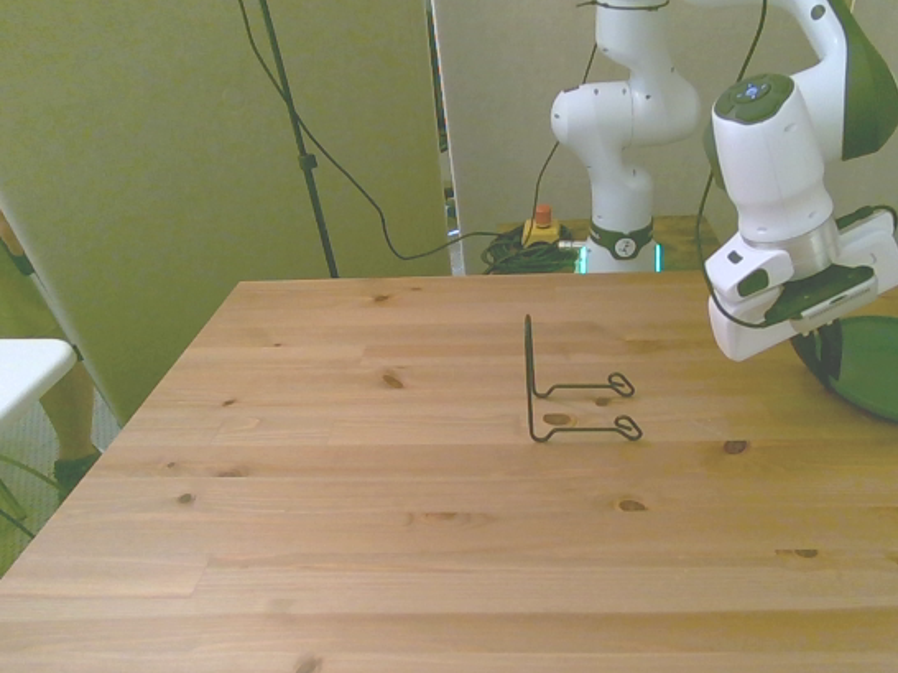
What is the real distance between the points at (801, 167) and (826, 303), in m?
0.167
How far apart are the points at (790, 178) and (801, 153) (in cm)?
2.2
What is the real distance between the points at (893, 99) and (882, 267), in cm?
16.0
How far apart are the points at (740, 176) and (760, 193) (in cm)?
2.3
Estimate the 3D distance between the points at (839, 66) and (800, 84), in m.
0.036
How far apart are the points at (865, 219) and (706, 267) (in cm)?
15.8
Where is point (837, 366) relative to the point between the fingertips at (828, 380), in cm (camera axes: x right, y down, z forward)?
0.0, -1.8, -2.2
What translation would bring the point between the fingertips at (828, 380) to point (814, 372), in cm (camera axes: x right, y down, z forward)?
-2.4, -1.1, -2.1
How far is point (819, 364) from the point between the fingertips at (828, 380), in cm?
4.0
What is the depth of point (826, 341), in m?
0.684
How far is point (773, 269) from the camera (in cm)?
60.3
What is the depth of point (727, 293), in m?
0.616
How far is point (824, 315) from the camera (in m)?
0.659
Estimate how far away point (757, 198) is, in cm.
57.2
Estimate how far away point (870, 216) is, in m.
0.629
